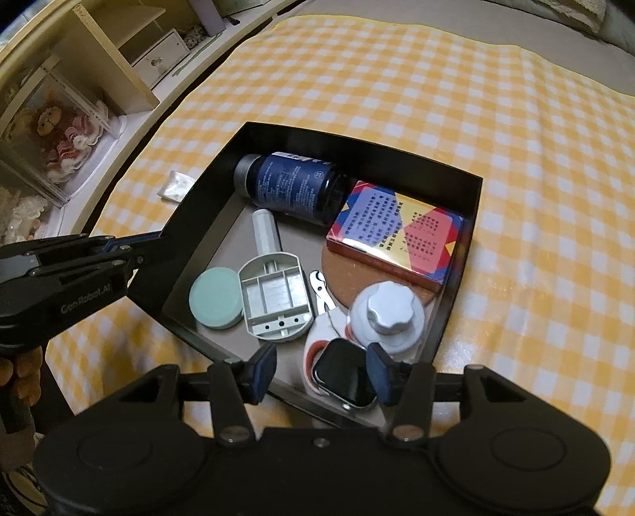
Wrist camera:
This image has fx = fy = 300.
Input: please estimate depth for the surface at 415,299
A) 9.9 cm B) 17.8 cm C) 5.5 cm
Output: B)
Input: The surface at 436,235 or the surface at 355,123, farther from camera?
A) the surface at 436,235 B) the surface at 355,123
Output: B)
Input: Where along the depth axis is the surface at 275,142, counting from the camera?
A) 10.9 cm B) 50.3 cm C) 23.4 cm D) 108.3 cm
Output: C)
Input: I need to know which of the surface at 483,393 and the surface at 308,88 is farther from the camera.
A) the surface at 308,88 B) the surface at 483,393
Output: A)
